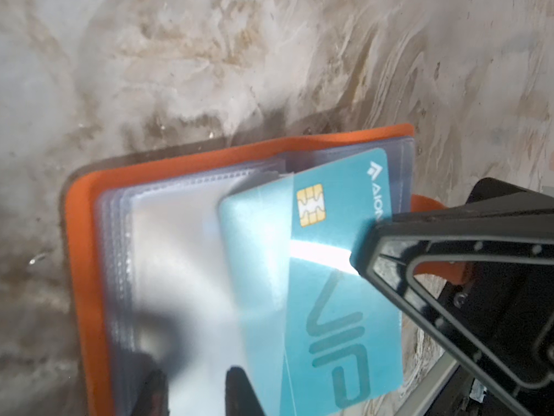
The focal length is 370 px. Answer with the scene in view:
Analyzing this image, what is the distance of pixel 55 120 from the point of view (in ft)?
0.24

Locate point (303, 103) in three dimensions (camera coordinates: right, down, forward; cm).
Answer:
(0.8, -3.6, 14.1)

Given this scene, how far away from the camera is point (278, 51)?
0.12 m

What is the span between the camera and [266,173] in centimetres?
10.9

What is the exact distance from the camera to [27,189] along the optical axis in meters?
0.07

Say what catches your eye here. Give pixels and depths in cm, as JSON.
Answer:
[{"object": "card holder", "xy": [83, 293], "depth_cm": 8.1}, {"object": "teal card", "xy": [332, 321], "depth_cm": 13.2}]

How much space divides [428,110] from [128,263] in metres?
0.20

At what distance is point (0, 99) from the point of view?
2.48 inches

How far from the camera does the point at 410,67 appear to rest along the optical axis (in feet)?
0.68

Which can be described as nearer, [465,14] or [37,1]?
[37,1]

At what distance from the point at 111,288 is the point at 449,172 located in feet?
0.82

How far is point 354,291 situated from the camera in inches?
5.24

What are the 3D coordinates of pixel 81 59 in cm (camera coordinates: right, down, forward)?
(-4.4, -3.1, 7.4)

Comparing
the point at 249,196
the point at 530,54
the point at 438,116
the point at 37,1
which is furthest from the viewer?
the point at 530,54

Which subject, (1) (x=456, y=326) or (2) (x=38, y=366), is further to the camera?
(1) (x=456, y=326)

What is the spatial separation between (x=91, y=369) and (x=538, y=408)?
0.14 metres

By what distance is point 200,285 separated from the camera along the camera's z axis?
0.10m

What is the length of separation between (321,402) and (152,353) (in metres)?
0.07
